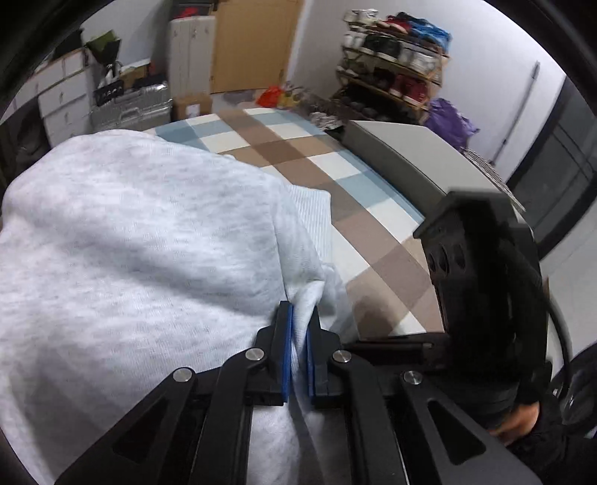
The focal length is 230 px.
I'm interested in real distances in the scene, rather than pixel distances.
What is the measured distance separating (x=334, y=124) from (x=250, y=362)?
1373mm

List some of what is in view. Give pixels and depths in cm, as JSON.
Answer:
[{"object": "metal case", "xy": [131, 108], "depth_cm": 71.8}, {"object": "checked bedspread", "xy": [299, 156], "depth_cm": 27.2}]

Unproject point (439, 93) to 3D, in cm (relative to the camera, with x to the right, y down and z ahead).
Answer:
(76.6, -87.6, 84.1)

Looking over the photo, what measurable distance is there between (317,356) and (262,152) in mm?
251

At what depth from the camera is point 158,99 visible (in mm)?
790

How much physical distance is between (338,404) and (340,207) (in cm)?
19.0

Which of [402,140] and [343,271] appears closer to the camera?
[343,271]

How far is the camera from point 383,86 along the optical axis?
0.93 m

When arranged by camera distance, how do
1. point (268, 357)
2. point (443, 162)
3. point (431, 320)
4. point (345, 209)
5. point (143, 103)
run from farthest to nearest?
1. point (143, 103)
2. point (443, 162)
3. point (345, 209)
4. point (431, 320)
5. point (268, 357)

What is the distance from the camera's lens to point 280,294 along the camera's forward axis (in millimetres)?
119

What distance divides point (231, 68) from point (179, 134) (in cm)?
171.7

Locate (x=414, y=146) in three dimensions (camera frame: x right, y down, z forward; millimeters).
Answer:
(175, -164, 289)

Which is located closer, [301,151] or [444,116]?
[301,151]

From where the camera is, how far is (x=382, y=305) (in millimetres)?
168

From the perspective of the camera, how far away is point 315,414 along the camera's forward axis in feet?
0.26

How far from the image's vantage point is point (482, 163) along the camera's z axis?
2.140ft

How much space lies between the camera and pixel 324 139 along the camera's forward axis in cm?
32.4

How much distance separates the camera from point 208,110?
3.460 ft
